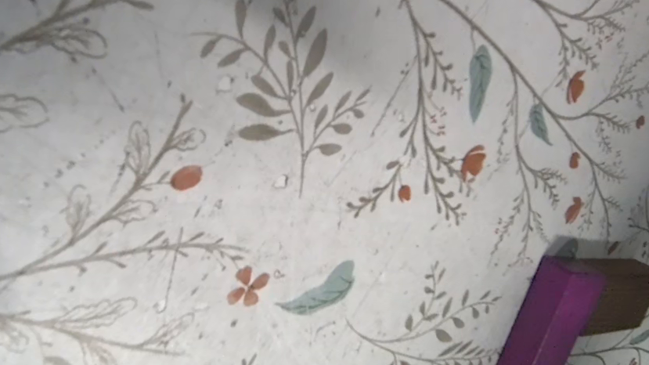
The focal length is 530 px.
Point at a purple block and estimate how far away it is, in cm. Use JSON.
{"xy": [566, 288], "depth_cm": 21.3}
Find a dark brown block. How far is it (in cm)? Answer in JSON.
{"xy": [633, 281], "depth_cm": 24.0}
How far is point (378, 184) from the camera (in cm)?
15.8
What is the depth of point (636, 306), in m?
0.253
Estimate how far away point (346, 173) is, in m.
0.151
